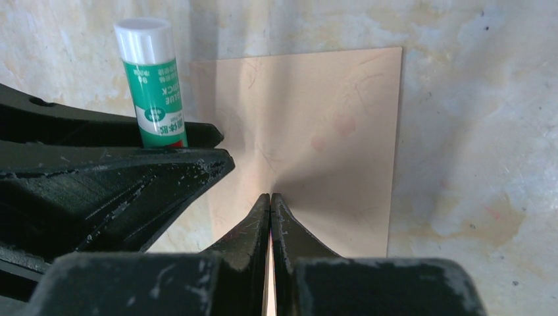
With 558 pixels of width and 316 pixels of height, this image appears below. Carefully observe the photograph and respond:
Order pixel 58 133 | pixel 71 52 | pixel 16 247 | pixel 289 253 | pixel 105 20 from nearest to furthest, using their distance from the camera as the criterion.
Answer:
pixel 289 253
pixel 16 247
pixel 58 133
pixel 105 20
pixel 71 52

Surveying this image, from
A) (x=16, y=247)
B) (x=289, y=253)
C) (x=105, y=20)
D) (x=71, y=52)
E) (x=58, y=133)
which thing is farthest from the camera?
(x=71, y=52)

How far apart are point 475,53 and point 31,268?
0.17 metres

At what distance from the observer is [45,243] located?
0.355ft

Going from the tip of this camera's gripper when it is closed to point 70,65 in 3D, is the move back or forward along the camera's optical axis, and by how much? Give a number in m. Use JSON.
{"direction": "forward", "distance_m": 0.094}

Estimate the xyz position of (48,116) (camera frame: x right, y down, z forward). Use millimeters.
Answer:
(-97, -18, 118)

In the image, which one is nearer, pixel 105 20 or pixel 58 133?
pixel 58 133

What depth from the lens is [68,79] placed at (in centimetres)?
25.4

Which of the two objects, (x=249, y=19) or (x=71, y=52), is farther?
(x=71, y=52)

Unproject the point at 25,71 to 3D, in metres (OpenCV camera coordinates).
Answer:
(-0.277, -0.097, 0.308)

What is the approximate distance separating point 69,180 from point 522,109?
0.505 feet

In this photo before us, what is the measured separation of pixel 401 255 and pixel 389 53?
0.08 metres

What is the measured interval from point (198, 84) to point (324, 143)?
0.08 m

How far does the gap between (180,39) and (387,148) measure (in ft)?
0.41

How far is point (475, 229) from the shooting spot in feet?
0.33

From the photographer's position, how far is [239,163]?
0.523ft

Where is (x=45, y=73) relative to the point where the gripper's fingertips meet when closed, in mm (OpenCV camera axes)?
(-228, -106, 130)

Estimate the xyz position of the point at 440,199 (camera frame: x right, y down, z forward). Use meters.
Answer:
(0.060, 0.015, 0.105)

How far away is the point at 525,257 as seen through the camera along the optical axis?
96 mm

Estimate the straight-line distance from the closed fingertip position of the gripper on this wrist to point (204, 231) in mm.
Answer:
79

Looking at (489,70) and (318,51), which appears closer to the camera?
(489,70)

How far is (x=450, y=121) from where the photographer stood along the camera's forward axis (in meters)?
0.10

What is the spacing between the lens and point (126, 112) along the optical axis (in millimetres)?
214

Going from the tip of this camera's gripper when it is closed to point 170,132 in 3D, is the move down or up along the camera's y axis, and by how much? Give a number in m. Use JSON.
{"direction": "up", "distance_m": 0.032}

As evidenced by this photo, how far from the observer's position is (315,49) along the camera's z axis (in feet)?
0.38

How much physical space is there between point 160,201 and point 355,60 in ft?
0.34

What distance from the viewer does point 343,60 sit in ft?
0.36
